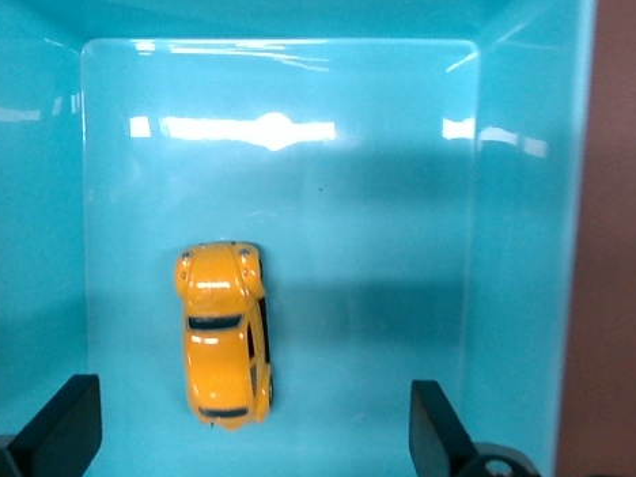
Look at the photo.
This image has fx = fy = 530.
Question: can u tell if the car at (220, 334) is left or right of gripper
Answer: Left.

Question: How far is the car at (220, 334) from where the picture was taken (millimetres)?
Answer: 273 millimetres.

